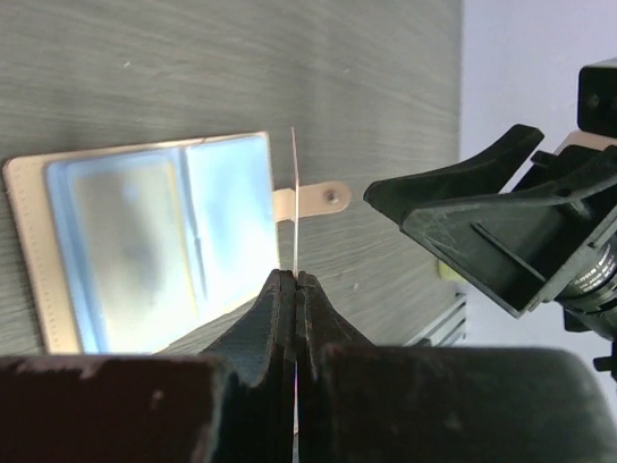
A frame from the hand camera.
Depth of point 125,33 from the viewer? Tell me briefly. The distance from the camera to point 125,33 is 205 millimeters.
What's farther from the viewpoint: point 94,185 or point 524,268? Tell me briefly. Looking at point 94,185 and point 524,268, the one further back is point 524,268.
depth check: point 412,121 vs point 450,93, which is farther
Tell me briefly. Of point 412,121 and point 450,93, the one sitting further away is point 450,93.
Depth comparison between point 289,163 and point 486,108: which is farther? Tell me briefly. Of point 289,163 and point 486,108, the one sitting further away is point 486,108.
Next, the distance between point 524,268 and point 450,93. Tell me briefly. Between point 524,268 and point 450,93, the distance is 484 millimeters.
